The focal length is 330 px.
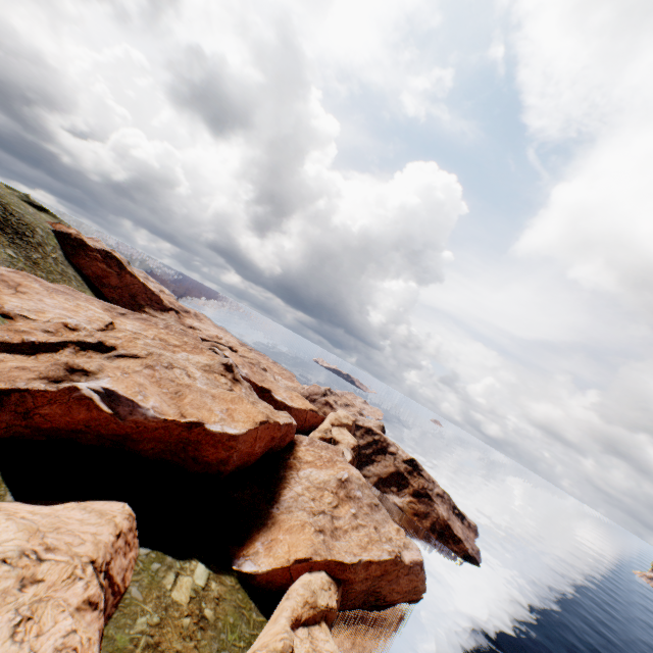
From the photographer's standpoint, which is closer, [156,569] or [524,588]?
[156,569]

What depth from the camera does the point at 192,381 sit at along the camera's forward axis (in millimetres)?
42312

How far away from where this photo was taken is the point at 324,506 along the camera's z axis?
42.3 m

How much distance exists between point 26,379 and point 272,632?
27.0 metres

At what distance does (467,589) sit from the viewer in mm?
53406

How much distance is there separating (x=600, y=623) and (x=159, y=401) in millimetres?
99923

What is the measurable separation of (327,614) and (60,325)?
3885 centimetres

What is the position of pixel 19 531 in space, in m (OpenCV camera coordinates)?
(-16.65, 11.11, 17.73)

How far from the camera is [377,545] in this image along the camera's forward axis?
37.5 m

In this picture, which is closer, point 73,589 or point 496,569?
point 73,589

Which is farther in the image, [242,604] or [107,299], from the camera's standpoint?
[107,299]

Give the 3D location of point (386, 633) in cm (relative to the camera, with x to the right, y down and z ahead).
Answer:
(649, 3334, 3550)

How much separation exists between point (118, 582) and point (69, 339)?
23.9 metres

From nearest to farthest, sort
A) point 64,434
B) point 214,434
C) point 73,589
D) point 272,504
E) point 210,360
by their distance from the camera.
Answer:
point 73,589 → point 64,434 → point 214,434 → point 272,504 → point 210,360

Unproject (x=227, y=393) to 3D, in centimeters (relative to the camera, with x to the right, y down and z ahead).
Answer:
(-1306, 878, 4288)

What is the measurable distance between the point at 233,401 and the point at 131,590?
70.0 ft

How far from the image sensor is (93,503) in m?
23.5

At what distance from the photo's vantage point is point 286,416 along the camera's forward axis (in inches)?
2066

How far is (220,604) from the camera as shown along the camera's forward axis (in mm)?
26234

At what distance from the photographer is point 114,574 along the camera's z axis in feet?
67.3

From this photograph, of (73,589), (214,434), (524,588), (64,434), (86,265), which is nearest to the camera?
(73,589)

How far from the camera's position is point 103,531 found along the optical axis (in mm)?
21094

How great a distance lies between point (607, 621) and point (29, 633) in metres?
109
